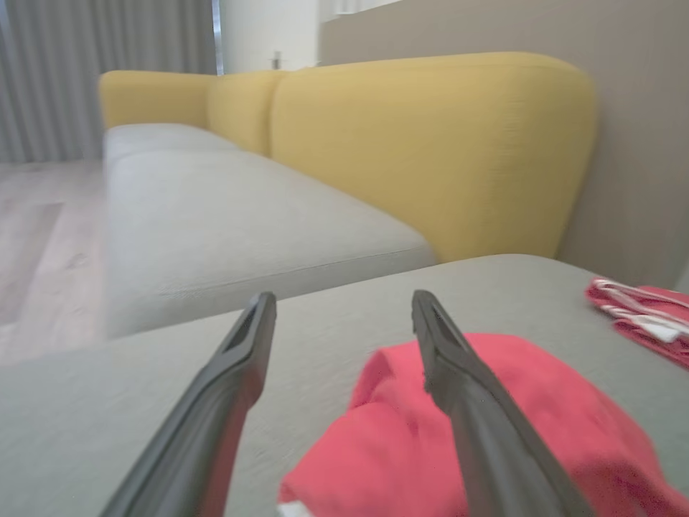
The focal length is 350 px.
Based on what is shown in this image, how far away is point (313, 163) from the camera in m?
1.179

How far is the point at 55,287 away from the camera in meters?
1.039

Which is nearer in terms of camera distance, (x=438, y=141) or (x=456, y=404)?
(x=456, y=404)

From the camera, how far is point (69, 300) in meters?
0.988

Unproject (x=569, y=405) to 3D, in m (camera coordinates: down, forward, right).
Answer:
(0.066, 0.153, 0.102)

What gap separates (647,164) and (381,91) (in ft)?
1.844

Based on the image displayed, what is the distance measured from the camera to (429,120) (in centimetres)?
71.2

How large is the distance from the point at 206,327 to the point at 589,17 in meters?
0.892

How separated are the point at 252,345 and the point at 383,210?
811 millimetres

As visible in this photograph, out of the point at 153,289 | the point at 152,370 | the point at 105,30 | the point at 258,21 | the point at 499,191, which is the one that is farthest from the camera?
the point at 105,30

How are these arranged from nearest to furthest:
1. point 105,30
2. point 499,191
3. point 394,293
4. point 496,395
point 496,395 → point 394,293 → point 499,191 → point 105,30

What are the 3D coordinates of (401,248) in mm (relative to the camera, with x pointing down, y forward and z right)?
(-19, 642, 104)

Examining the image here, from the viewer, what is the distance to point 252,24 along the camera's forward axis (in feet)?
7.518

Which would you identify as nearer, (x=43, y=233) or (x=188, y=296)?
(x=188, y=296)

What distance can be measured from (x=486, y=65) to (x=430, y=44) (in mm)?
508

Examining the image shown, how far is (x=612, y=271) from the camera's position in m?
0.718

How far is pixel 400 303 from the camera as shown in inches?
14.52

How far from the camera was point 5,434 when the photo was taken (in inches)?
7.61

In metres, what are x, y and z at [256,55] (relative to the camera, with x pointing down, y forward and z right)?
(-1.312, 2.291, -0.568)

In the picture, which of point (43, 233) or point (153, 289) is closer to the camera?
point (153, 289)

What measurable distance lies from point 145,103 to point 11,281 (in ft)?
5.335

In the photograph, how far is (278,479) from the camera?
178 millimetres

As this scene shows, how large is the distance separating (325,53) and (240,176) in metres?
0.964
